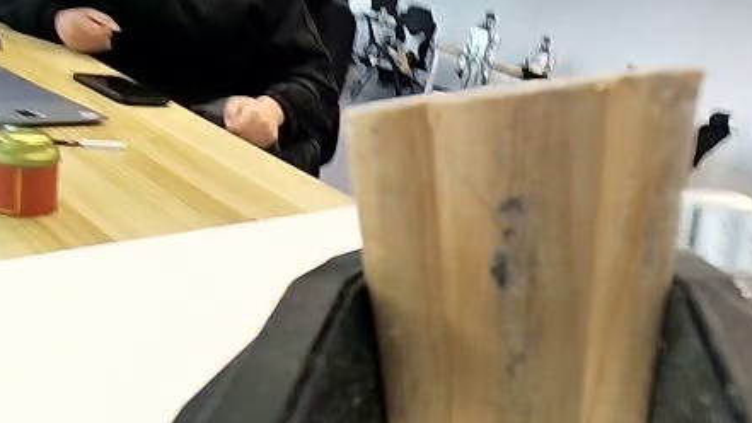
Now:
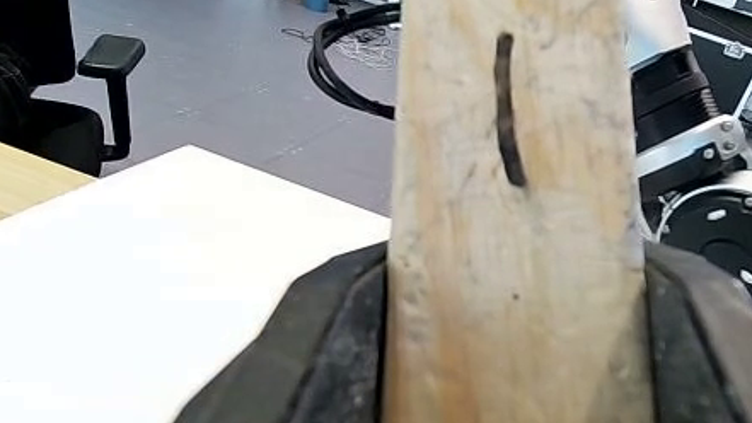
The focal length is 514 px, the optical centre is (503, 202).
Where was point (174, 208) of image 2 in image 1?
hidden
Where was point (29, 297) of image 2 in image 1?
hidden
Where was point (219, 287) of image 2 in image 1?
hidden
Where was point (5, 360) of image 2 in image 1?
hidden
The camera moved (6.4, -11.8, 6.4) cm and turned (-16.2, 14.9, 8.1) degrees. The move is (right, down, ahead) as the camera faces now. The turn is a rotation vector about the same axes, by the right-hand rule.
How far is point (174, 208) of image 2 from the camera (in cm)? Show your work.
In image 1: hidden, so can't triangulate
Estimated depth ~ 54.5 cm
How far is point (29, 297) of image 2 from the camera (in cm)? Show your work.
In image 1: hidden, so can't triangulate
Estimated depth ~ 40.5 cm
